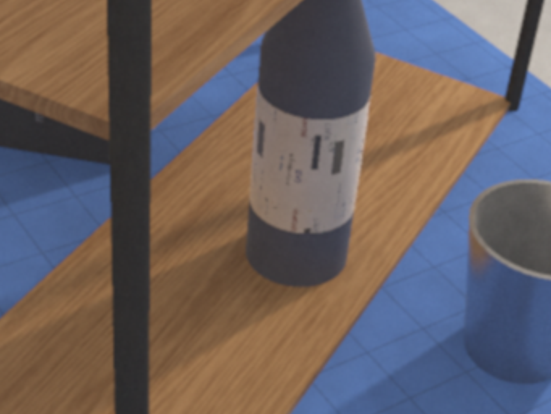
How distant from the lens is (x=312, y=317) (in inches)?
26.56

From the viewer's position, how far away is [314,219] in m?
0.664

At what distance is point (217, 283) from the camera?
0.691 meters

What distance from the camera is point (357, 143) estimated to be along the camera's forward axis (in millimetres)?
648

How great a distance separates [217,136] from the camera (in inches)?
31.68

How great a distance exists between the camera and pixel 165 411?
0.613 meters

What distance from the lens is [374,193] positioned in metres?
0.769

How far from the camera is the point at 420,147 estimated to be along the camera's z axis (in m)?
0.813
